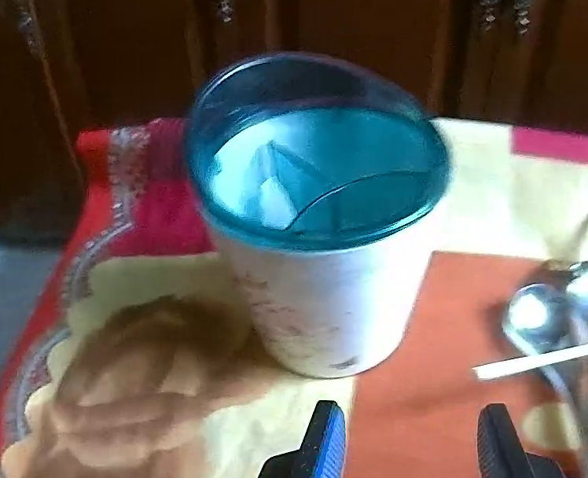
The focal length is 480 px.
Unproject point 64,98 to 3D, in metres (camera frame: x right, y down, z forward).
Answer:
(-0.467, -0.284, 0.862)

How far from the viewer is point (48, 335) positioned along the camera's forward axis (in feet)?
1.044

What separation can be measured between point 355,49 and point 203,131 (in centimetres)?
56.5

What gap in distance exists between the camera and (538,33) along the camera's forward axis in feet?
2.050

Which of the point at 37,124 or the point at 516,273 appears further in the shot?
the point at 37,124

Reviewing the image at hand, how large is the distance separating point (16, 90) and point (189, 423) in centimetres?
89.8

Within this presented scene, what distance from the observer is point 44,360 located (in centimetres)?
30.2

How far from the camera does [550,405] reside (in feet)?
0.763

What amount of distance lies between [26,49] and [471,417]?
0.956m

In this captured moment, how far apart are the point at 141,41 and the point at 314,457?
82.2 centimetres

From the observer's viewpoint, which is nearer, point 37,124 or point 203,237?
point 203,237

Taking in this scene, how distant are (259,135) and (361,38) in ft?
1.721

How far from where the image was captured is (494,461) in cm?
8.7

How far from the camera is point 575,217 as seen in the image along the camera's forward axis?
12.65 inches

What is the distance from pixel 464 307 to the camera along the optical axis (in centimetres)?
29.2

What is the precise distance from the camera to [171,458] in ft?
0.782

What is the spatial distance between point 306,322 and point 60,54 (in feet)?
2.737

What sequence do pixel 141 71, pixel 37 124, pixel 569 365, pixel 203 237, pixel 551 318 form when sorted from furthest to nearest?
pixel 37 124 > pixel 141 71 > pixel 203 237 > pixel 551 318 > pixel 569 365

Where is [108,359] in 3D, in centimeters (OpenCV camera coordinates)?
(-12.5, 7.3, 29.5)

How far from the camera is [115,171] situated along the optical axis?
1.373 ft

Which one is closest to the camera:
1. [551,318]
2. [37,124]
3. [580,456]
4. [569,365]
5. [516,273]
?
[580,456]

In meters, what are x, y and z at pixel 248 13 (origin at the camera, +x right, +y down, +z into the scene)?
(-0.086, -0.352, 0.707)
